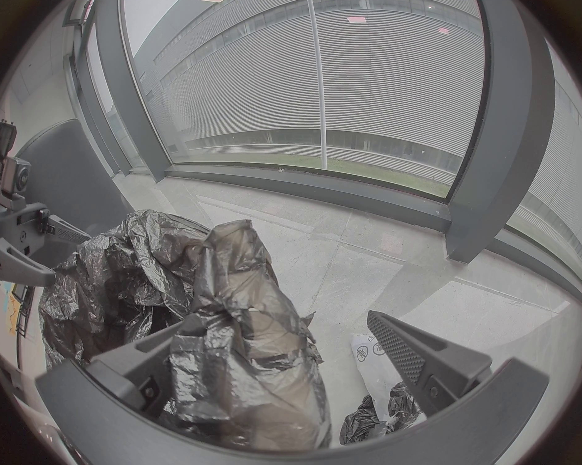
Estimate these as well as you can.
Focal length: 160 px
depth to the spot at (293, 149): 0.479 m
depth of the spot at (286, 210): 0.458 m
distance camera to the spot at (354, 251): 0.339 m
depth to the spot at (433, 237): 0.323 m
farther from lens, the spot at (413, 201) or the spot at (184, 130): the spot at (184, 130)
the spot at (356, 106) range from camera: 0.310 m
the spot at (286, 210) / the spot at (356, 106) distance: 0.328 m
